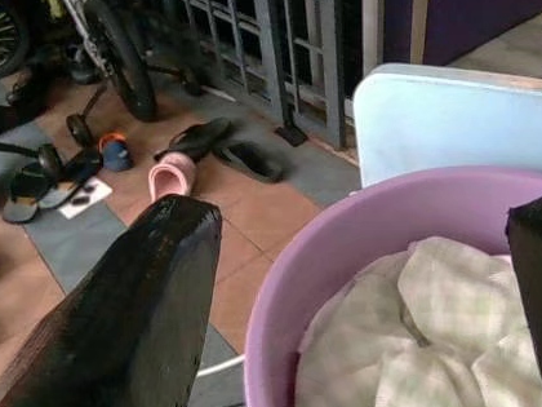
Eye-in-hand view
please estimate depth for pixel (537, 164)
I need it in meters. About 0.408 meters.
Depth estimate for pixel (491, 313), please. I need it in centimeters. About 34.7 centimeters.
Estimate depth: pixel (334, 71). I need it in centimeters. About 115.7 centimeters.
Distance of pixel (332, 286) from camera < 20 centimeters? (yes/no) No.
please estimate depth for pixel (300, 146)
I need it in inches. About 53.2 inches.
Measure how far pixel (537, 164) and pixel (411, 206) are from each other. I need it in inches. About 4.3 inches.
